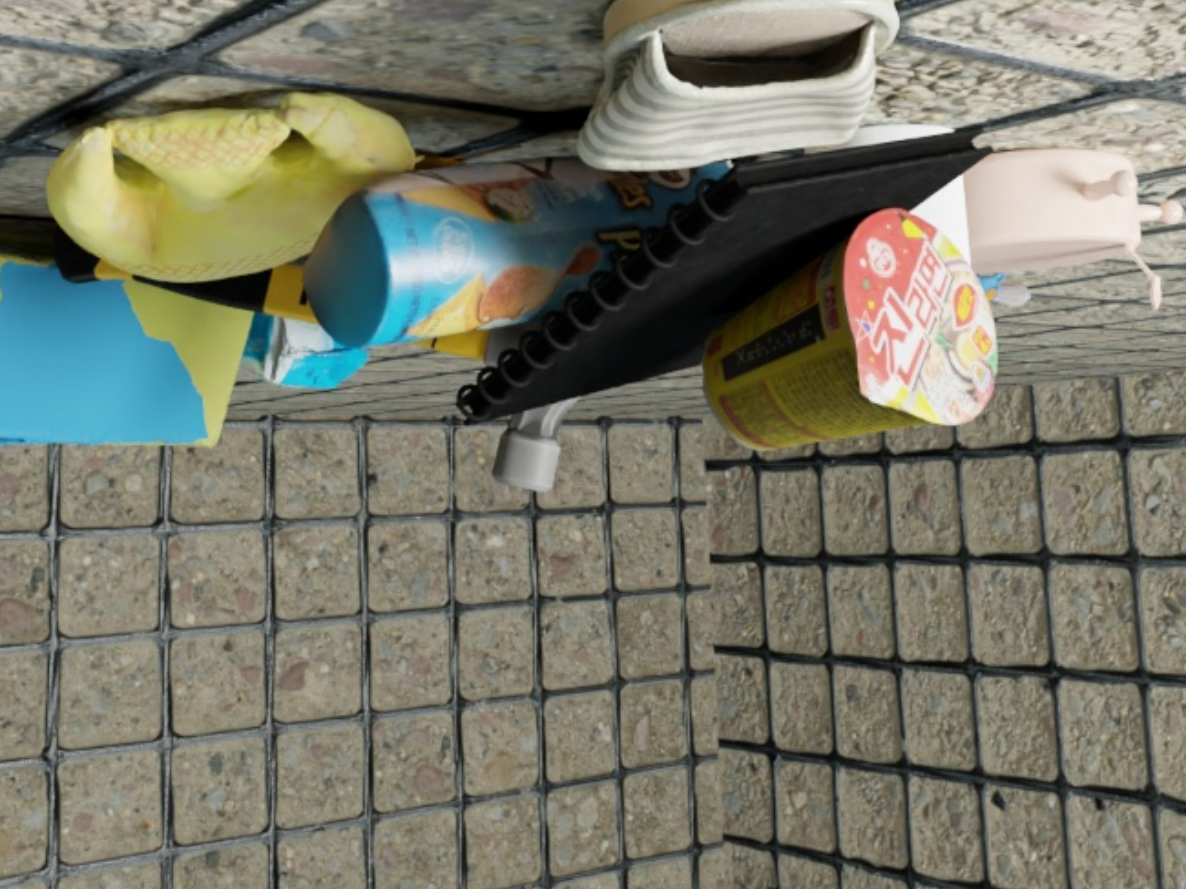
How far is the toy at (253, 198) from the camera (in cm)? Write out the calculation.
Edges: (49, 212), (418, 157)
Physical span: about 17.3 cm
Apparent span = sqrt((418 - 49)^2 + (212 - 157)^2) = 373 px
Focal length: about 1670 px
Depth = focal length * physical span / apparent span = 1670 * 17.3 / 373 = 77.5 cm
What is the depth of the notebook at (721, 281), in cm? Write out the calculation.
Edges: (458, 406), (990, 150)
Physical span: about 27.3 cm
Apparent span = sqrt((990 - 458)^2 + (406 - 150)^2) = 590 px
Depth = focal length * physical span / apparent span = 1670 * 27.3 / 590 = 77.3 cm
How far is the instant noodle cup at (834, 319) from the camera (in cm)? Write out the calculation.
Edges: (703, 352), (997, 351)
Physical span: about 13.7 cm
Apparent span = sqrt((997 - 703)^2 + (352 - 351)^2) = 294 px
Depth = focal length * physical span / apparent span = 1670 * 13.7 / 294 = 77.8 cm
